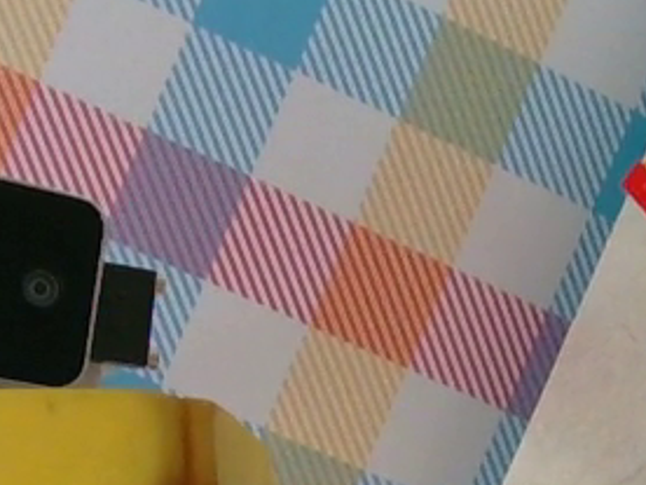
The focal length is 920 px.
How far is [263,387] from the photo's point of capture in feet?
2.320

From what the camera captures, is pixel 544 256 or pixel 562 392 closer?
pixel 562 392

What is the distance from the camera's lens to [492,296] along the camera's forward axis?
2.465 ft

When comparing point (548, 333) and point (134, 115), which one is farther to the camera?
point (548, 333)

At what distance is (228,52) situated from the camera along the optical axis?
0.715 m

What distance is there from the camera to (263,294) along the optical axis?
2.332ft

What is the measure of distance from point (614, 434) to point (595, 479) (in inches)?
1.14

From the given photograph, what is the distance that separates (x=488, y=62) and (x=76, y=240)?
24.12 inches

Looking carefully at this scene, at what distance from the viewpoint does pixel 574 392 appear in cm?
63.0

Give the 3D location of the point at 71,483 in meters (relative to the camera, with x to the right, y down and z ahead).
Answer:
(-0.028, 0.026, 0.097)

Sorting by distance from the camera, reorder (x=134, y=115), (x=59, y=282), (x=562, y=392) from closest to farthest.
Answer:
(x=59, y=282), (x=562, y=392), (x=134, y=115)

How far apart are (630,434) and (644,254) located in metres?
0.134

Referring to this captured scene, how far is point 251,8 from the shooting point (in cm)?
72.1

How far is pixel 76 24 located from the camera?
692mm

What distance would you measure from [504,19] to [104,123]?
32.3 centimetres

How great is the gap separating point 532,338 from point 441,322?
0.253 ft

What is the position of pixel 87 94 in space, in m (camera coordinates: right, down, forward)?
(-0.177, -0.110, 0.690)

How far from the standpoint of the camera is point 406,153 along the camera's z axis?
0.742 metres

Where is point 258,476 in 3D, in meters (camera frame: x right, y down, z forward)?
(-0.008, 0.030, 0.115)

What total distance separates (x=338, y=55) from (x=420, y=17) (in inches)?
2.81

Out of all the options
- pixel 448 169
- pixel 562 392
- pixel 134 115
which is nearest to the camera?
pixel 562 392

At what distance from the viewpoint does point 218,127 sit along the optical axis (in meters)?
0.711

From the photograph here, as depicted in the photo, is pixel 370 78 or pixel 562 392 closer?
pixel 562 392
